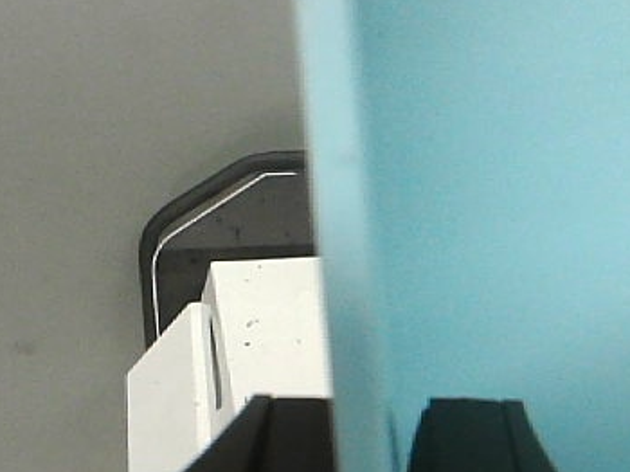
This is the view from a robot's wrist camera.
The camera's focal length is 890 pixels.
Depth-wise, how much farther is the point at (139, 18) than the point at (530, 148)?
(A) 85 centimetres
(B) 51 centimetres
Answer: (A)
Depth-wise, how much farther is the point at (240, 172) than the point at (531, 413)?
(A) 177 centimetres
(B) 41 centimetres
(C) 85 centimetres
Answer: (C)
Depth-wise, how much farther is the point at (63, 357) than the point at (350, 8)?
(A) 23 centimetres
(B) 47 centimetres
(C) 96 centimetres
Answer: (C)
What's the camera's distance to the point at (598, 242)?
(A) 9 centimetres
(B) 17 centimetres
Answer: (B)
